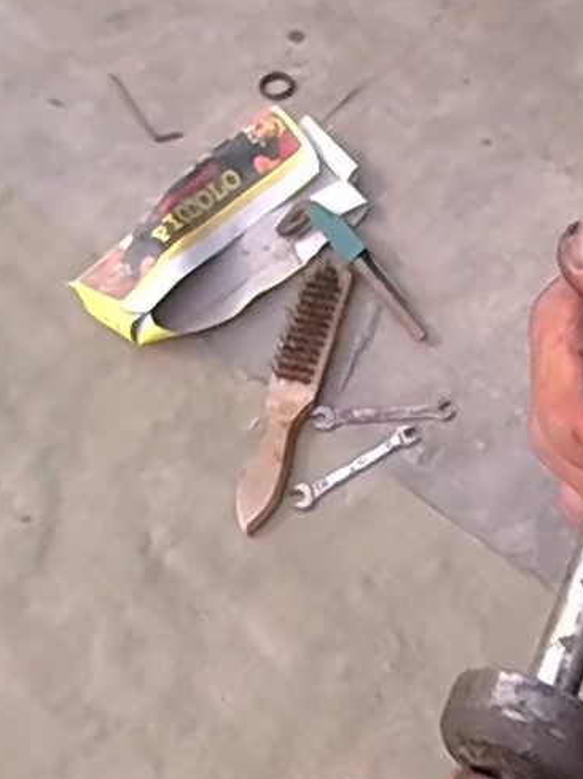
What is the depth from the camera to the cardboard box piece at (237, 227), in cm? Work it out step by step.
Edges: (107, 329), (339, 144)
Physical size across the view ≈ 27.7 cm
Size in pixels = √((339 − 107)² + (329 − 144)²) = 297 px
Focal length ≈ 970 px
Depth = focal length × physical size / size in pixels = 970 × 27.7 / 297 = 90.5 cm
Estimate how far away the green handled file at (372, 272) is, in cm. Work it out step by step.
Edges: (308, 199), (427, 342)
Physical size across the view ≈ 17.2 cm
Size in pixels = √((427 − 308)² + (342 − 199)²) = 186 px
Depth = focal length × physical size / size in pixels = 970 × 17.2 / 186 = 89.7 cm
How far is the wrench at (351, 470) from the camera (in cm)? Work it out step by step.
Edges: (291, 505), (416, 427)
Physical size across the view ≈ 12.5 cm
Size in pixels = √((416 − 291)² + (505 − 427)²) = 147 px
Depth = focal length × physical size / size in pixels = 970 × 12.5 / 147 = 82.5 cm
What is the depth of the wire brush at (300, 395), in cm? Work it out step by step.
Edges: (335, 258), (245, 532)
Physical size across the view ≈ 25.1 cm
Size in pixels = √((335 − 245)² + (532 − 258)²) = 288 px
Depth = focal length × physical size / size in pixels = 970 × 25.1 / 288 = 84.5 cm
